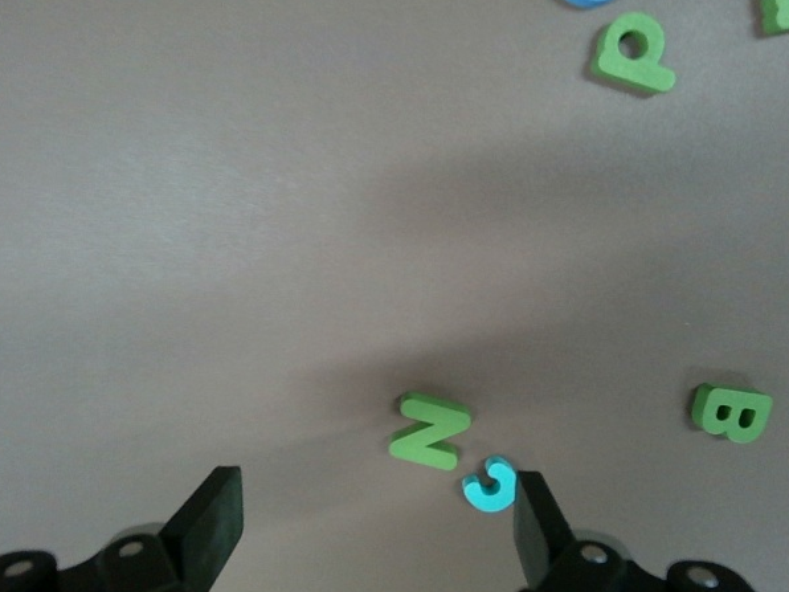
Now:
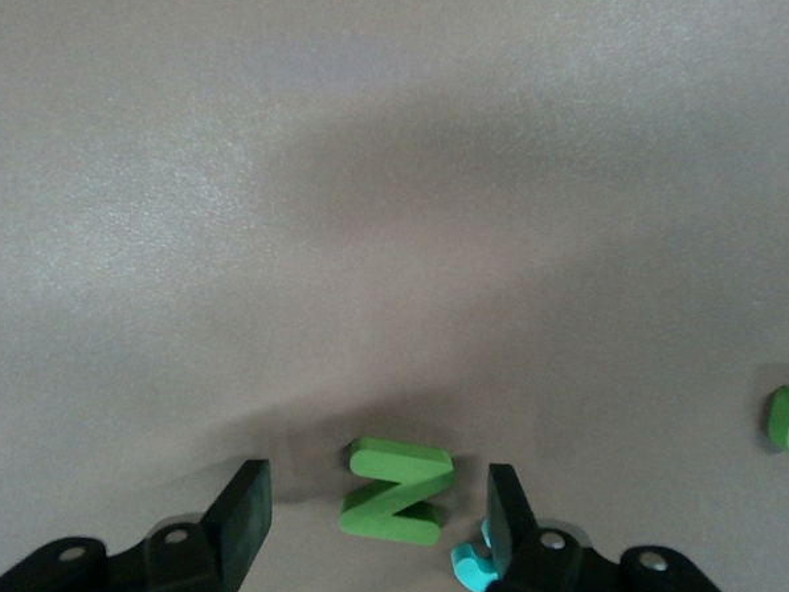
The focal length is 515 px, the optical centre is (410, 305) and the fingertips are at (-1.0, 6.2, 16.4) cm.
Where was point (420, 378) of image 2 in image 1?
[453, 352]
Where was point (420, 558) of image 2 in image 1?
[440, 479]
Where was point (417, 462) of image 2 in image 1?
[446, 411]
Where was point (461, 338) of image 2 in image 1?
[484, 326]
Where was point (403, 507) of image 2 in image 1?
[433, 441]
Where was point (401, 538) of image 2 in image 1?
[429, 463]
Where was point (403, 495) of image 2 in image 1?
[434, 433]
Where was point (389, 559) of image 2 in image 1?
[419, 478]
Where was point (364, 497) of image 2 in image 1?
[408, 432]
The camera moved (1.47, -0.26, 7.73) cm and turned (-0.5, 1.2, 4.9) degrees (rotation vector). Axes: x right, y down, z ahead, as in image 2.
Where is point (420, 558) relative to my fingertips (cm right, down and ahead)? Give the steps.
Match in image 1: (440, 479)
Lens distortion: small
Without the rotation = (440, 479) rotated by (0.5, -1.2, -4.9) degrees = (444, 471)
Disparity in y = 471 - 558 = -87 px
Pixels from centre = 471 - 305 = 166 px
Depth = (focal length · move down - pixels from centre · move ahead) / disparity = (515 · (-0.26) - 166 · 7.73) / (-87) = (-133.9 - 1283.18) / (-87) = -1417.08 / (-87) = 16.3 cm
Right of the camera = (x - centre x) · depth / focal length = (420 - 410) · 16.3 / 515 = 0.3 cm
Down from the camera = (y - centre y) · depth / focal length = (558 - 305) · 16.3 / 515 = 8.0 cm
Offset = (right, down, depth) - fingertips = (0.3, 8.0, 16.3) - (-1.0, 6.2, 16.4) = (1.3, 1.8, -0.1) cm
Between the fingers? no
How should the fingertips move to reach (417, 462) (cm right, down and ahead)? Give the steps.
Match in image 1: (446, 411)
Lens distortion: small
Without the rotation = (446, 411) rotated by (0.5, -1.2, -4.9) degrees = (444, 403)
Disparity in y = 403 - 462 = -59 px
Pixels from centre = 403 - 305 = 98 px
Depth = (focal length · move down - pixels from centre · move ahead) / disparity = (515 · (-0.26) - 98 · 7.73) / (-59) = (-133.9 - 757.54) / (-59) = -891.44 / (-59) = 15.1 cm
Right of the camera = (x - centre x) · depth / focal length = (417 - 410) · 15.1 / 515 = 0.2 cm
Down from the camera = (y - centre y) · depth / focal length = (462 - 305) · 15.1 / 515 = 4.6 cm
Offset = (right, down, depth) - fingertips = (0.2, 4.6, 15.1) - (-1.0, 6.2, 16.4) = (1.2, -1.6, -1.3) cm
Between the fingers? maybe
